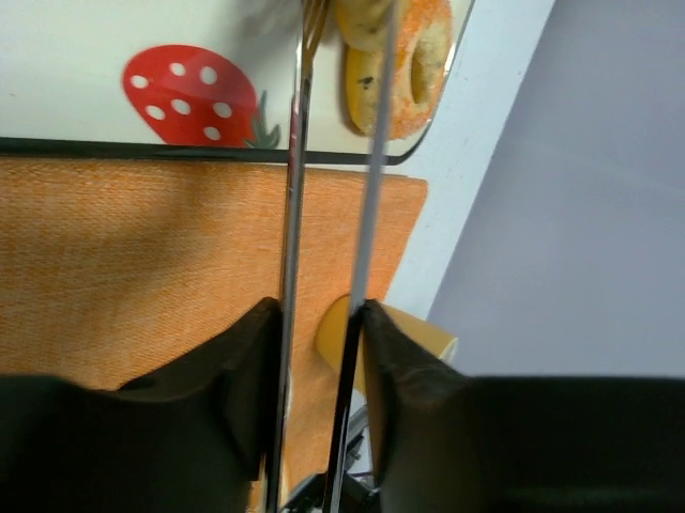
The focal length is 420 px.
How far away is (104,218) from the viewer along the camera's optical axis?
5.66 inches

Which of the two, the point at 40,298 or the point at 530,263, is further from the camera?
the point at 530,263

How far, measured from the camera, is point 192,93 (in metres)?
0.17

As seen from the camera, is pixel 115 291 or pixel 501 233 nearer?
pixel 115 291

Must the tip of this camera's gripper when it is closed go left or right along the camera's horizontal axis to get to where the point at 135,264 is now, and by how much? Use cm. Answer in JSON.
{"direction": "left", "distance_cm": 7.3}

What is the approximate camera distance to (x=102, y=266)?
0.15m

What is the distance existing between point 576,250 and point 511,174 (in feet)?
0.52

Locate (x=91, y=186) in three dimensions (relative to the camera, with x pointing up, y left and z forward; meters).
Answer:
(0.024, 0.079, 0.136)

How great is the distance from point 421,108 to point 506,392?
0.26m

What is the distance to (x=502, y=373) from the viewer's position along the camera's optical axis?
2.488ft

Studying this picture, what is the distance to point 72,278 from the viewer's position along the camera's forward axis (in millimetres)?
146

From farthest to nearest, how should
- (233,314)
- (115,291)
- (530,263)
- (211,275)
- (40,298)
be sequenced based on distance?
(530,263)
(233,314)
(211,275)
(115,291)
(40,298)

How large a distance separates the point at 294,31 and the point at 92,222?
0.417 ft

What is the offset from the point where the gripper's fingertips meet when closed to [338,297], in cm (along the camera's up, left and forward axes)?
(-1.5, -0.9, 21.5)

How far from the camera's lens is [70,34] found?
0.12 m

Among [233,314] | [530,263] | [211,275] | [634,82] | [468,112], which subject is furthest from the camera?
[530,263]

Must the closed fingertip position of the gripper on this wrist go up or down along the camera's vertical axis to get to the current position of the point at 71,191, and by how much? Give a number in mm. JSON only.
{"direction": "up", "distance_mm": 38}

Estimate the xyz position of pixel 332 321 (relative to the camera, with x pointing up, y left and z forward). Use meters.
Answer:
(-0.051, 0.002, 0.356)

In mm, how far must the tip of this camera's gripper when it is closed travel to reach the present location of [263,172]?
88

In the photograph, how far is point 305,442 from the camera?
1.465 ft

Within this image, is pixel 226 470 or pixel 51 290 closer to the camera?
pixel 226 470

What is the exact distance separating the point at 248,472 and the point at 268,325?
3.9cm

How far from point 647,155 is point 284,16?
626 millimetres

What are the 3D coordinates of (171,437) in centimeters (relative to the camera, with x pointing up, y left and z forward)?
(-2.4, 2.2, 5.7)

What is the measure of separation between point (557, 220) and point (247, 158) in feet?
2.04

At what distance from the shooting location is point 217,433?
0.08m

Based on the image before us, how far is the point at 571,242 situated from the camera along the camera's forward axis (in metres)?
0.67
